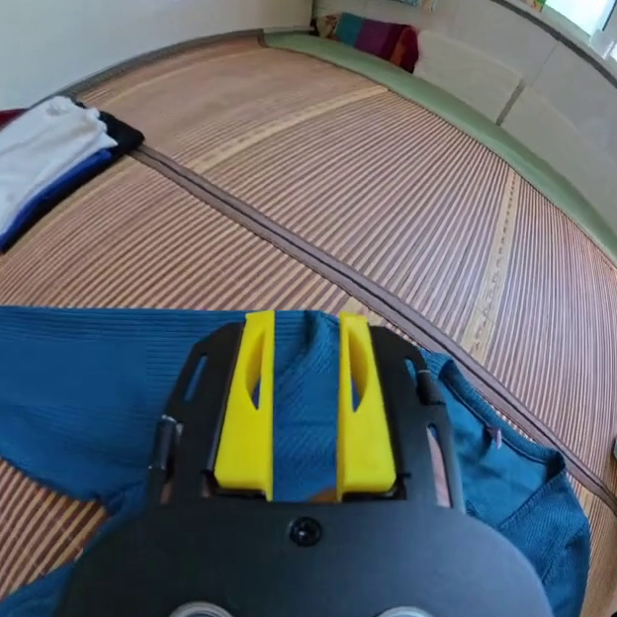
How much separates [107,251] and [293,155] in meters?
0.313

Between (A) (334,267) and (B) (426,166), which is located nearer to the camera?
(A) (334,267)

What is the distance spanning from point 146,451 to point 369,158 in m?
0.521

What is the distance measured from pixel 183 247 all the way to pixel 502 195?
636 millimetres

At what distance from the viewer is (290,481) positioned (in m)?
0.194

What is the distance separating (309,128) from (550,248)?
1.829 ft

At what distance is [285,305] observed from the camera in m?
0.279

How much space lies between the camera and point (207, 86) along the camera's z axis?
51.9 cm

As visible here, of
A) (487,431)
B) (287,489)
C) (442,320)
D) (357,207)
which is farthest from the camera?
(357,207)

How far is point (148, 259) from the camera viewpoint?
0.941 ft

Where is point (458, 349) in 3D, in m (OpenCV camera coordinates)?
(0.170, 0.045, 0.286)

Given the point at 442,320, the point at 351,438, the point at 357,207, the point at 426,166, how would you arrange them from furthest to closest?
the point at 426,166 → the point at 357,207 → the point at 442,320 → the point at 351,438

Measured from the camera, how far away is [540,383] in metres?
0.289

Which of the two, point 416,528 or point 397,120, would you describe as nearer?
point 416,528

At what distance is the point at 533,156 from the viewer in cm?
72.6

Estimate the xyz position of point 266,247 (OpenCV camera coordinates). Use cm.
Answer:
(-4.9, -7.1, 31.7)

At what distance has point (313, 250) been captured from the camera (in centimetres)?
32.3

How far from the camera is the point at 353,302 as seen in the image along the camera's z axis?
0.966ft

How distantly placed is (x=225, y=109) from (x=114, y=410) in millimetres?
564

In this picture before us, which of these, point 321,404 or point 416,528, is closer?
point 416,528

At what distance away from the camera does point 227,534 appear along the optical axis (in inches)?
1.63

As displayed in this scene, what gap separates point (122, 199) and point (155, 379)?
27.7cm

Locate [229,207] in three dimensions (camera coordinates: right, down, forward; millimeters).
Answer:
(-103, -133, 341)
